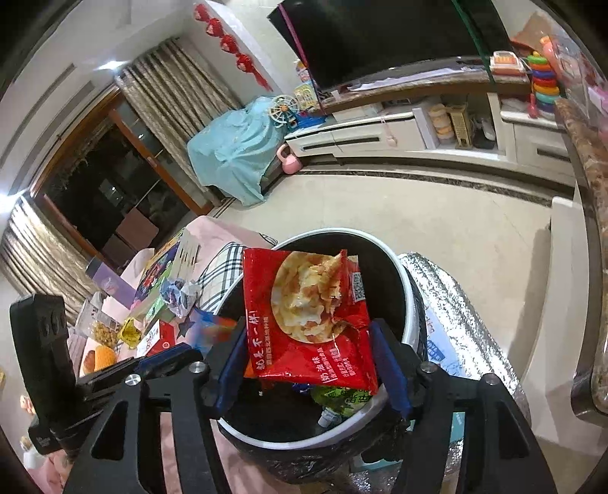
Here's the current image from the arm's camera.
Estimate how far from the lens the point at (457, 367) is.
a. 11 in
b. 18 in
a
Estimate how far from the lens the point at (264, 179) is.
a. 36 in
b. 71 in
b
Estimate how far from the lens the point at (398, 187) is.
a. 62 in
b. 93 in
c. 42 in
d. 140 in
c
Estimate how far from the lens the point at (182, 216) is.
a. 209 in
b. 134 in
b
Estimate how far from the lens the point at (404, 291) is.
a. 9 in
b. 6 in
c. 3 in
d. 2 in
b
